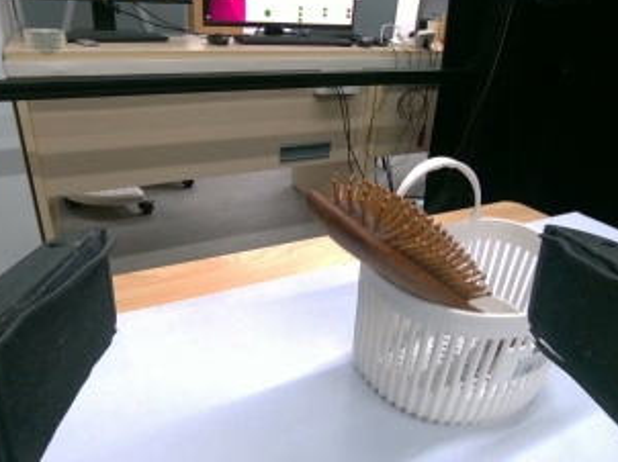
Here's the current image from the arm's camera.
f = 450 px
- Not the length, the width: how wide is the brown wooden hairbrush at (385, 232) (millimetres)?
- Around 44 mm.
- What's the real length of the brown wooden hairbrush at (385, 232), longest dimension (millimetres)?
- Around 110 mm.
